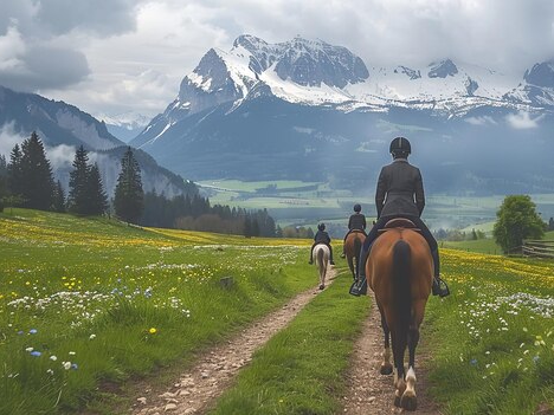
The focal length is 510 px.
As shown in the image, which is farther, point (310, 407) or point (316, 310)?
point (316, 310)

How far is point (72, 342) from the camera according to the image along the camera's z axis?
9429 mm

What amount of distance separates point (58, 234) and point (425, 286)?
73.9 m

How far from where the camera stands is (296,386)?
8.77 m

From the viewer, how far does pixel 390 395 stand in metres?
9.06

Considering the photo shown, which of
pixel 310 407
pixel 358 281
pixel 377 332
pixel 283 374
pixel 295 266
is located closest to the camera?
pixel 310 407

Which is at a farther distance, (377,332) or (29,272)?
(29,272)

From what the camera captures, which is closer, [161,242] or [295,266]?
[295,266]

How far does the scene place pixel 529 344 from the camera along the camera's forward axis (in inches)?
361

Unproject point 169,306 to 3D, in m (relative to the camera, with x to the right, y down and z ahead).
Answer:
(-2.73, 2.55, 13.18)

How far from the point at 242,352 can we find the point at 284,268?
19.1 meters

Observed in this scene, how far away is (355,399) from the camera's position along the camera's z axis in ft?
29.3

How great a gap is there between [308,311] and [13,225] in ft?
237

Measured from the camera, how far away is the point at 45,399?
7184 millimetres

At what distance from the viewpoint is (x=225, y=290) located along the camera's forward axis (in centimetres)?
1760

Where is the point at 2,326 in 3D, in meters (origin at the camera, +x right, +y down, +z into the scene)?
(-5.55, 2.43, 10.63)

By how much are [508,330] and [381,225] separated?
11.8 ft

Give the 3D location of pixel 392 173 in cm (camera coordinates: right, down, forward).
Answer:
(245, -73, 1063)

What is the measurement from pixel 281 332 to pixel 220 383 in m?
3.41

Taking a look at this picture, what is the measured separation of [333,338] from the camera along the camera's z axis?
13.0 m

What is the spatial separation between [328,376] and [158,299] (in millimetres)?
5923

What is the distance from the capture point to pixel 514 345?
990cm

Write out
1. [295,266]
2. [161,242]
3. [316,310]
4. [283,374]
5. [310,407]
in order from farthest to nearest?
[161,242]
[295,266]
[316,310]
[283,374]
[310,407]
